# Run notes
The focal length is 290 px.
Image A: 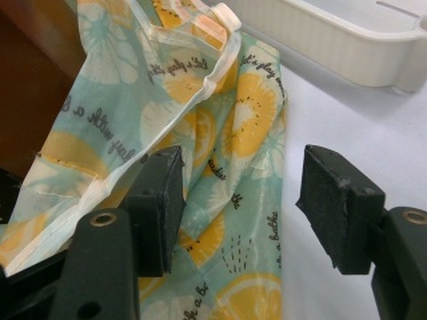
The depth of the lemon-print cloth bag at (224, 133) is 0.161 m.
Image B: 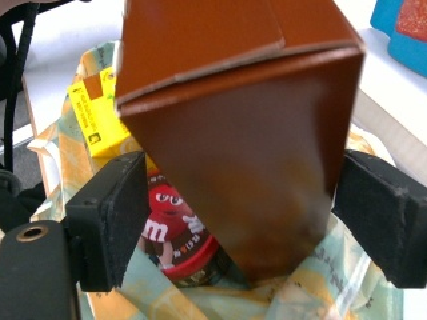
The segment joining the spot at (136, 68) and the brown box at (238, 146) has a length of 0.029 m.
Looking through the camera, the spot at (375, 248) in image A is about 0.070 m away.
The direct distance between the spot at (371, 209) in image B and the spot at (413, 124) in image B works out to 0.222 m.
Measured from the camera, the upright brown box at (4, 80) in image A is 0.089 m away.
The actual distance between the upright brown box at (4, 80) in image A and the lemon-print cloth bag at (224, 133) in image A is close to 0.100 m.
